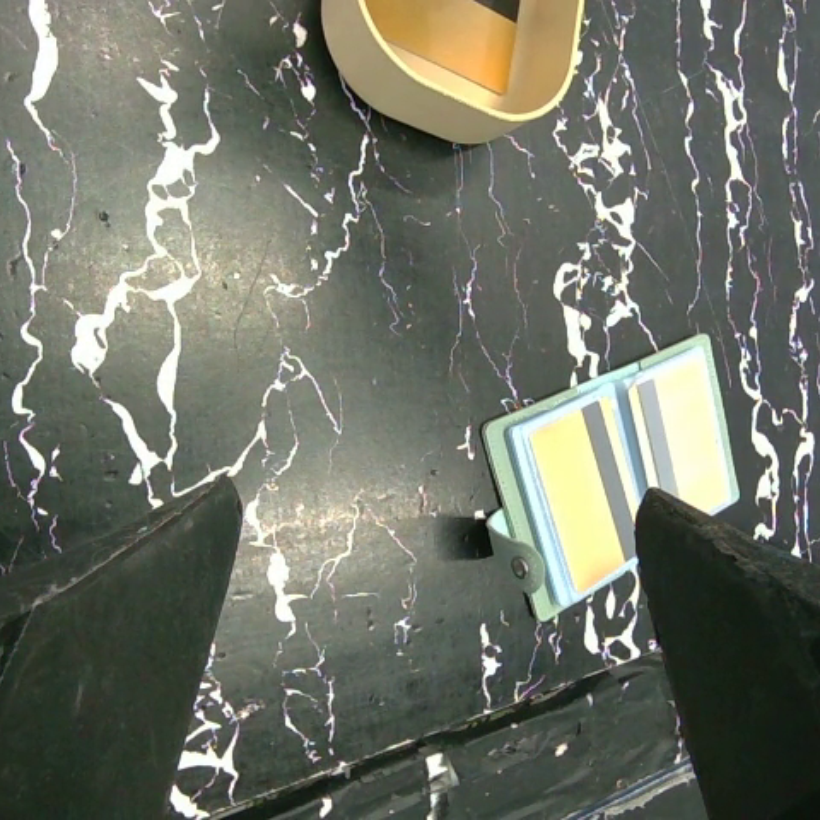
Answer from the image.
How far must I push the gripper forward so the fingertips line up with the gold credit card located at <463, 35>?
0.239 m forward.
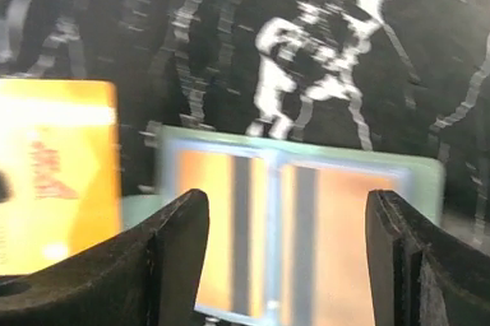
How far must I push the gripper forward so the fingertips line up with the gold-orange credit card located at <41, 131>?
0.049 m forward.
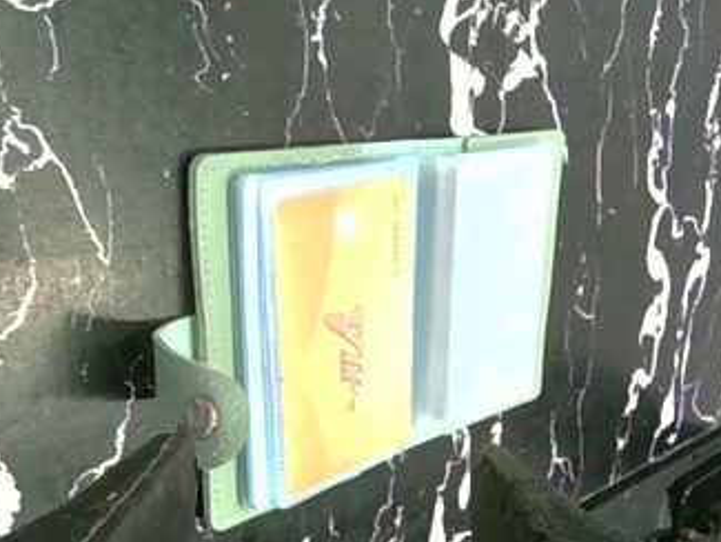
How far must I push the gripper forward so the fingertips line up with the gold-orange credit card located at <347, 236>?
0.098 m forward.
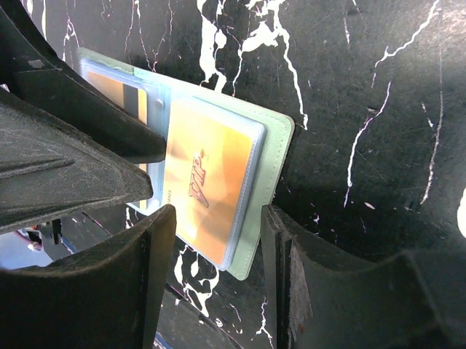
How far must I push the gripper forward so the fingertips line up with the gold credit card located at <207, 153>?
0.025 m forward.
